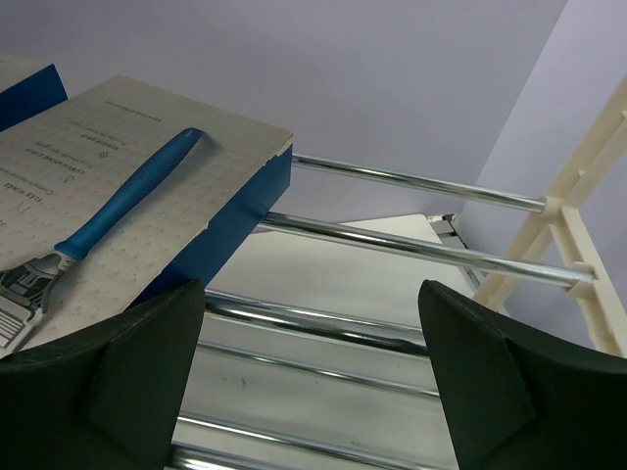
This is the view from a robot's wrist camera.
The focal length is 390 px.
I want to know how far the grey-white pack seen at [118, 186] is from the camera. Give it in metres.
0.155 m
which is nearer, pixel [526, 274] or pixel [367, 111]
pixel [526, 274]
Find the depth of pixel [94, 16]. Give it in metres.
0.290 m
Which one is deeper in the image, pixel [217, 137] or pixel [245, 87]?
pixel [245, 87]
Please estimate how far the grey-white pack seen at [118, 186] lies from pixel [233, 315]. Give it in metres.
0.071 m
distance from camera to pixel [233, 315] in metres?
0.160 m
